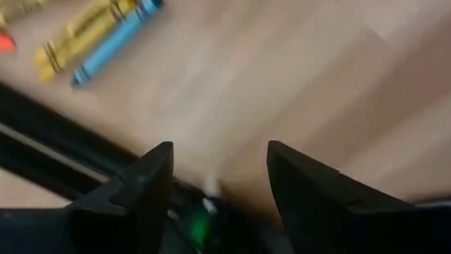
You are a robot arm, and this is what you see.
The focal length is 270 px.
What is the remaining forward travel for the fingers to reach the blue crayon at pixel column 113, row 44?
Around 66 millimeters forward.
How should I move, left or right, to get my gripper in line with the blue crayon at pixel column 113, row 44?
left
